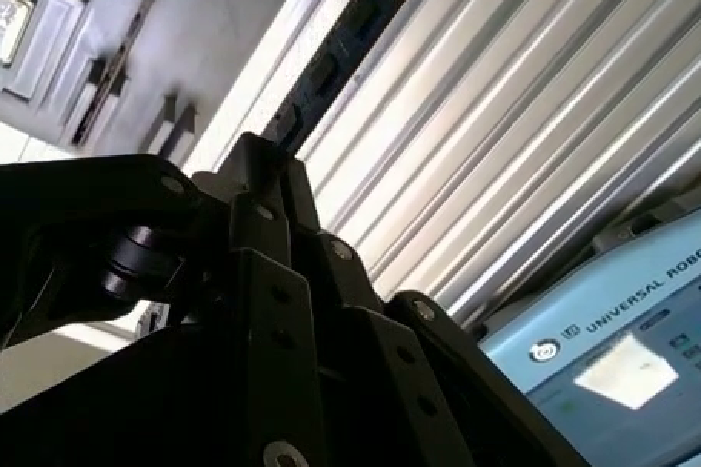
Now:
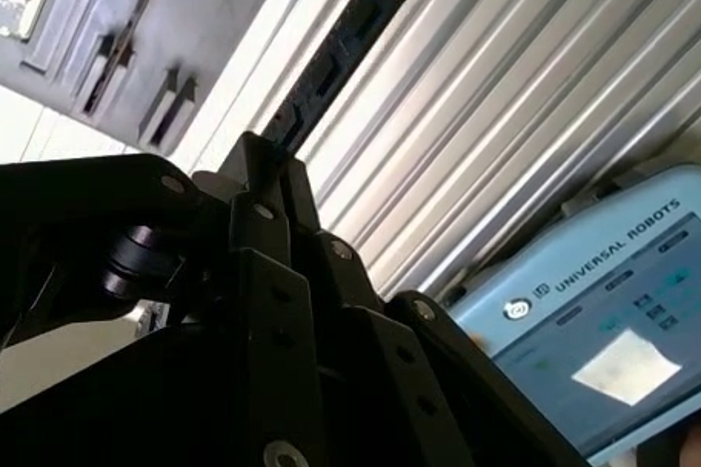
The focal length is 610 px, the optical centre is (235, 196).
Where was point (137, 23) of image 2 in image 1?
[131, 46]
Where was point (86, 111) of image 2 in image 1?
[75, 142]
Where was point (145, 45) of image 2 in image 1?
[139, 70]
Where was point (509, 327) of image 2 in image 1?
[535, 369]
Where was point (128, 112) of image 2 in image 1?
[122, 143]
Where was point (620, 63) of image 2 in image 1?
[661, 87]
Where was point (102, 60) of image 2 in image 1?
[92, 87]
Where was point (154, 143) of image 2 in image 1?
hidden
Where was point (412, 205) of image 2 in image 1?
[431, 238]
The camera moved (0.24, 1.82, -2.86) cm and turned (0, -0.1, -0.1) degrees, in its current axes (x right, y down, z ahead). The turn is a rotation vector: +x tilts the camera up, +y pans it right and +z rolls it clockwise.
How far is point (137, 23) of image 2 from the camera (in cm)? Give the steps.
In image 1: (131, 46)
Lens distortion: small
With the camera's turn undone = (131, 46) rotated by (0, 0.1, 0.1) degrees = (132, 46)
Shift in y = 46 - 23 = 23 px
Pixels from centre = 46 - 196 = -150 px
Depth = (focal length * move down - pixels from centre * move ahead) / shift = (610 * 1.82 - (-150) * (-2.86)) / 23 = (1110.2 - 429) / 23 = 681.2 / 23 = 29.6 cm
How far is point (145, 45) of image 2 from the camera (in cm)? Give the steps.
In image 1: (139, 70)
Lens distortion: small
With the camera's turn undone = (139, 70) rotated by (0, 0.1, 0.1) degrees = (140, 70)
Shift in y = 70 - 45 = 25 px
Pixels from centre = 70 - 196 = -126 px
Depth = (focal length * move down - pixels from centre * move ahead) / shift = (610 * 1.82 - (-126) * (-2.86)) / 25 = (1110.2 - 360.36) / 25 = 749.84 / 25 = 30.0 cm
